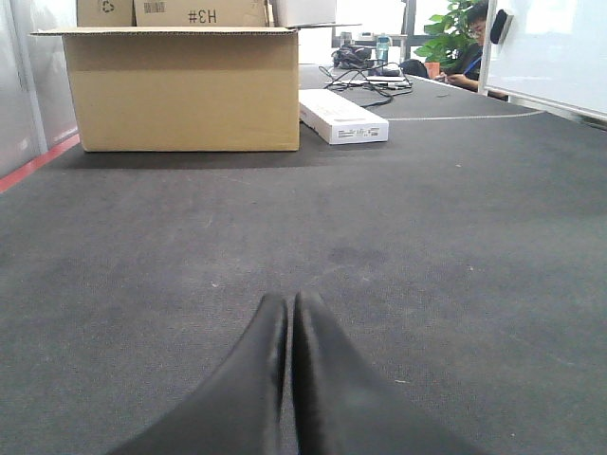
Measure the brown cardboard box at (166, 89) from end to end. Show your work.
True size: about 43.5 cm
Opposite edges: (72, 89), (297, 89)
Apparent size = 297 - 72 = 225 px
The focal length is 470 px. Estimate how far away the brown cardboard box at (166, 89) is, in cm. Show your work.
Distance from the camera = focal length * true size / apparent size = 470 * 43.5 / 225 = 90.9 cm
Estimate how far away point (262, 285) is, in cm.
48.1
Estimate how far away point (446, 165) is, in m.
0.887
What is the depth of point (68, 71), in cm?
90.1
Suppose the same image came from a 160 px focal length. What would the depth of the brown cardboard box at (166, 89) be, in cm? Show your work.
Distance from the camera = focal length * true size / apparent size = 160 * 43.5 / 225 = 30.9 cm
